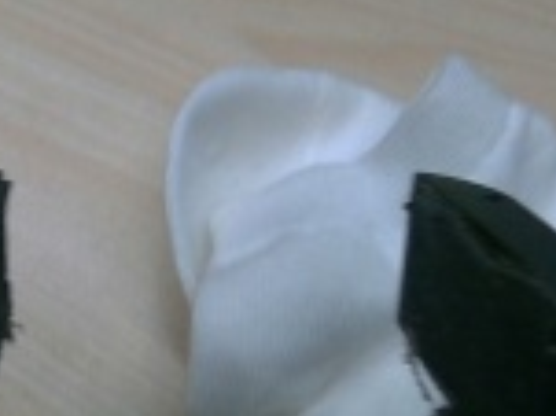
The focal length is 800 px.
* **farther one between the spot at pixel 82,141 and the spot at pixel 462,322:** The spot at pixel 82,141.
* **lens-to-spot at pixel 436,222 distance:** 3.7 inches.
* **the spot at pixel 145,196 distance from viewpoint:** 6.8 inches.
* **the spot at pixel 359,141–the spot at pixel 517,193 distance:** 1.4 inches.
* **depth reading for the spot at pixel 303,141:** 7.0 inches.
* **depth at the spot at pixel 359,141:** 7.1 inches.
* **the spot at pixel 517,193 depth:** 6.3 inches.
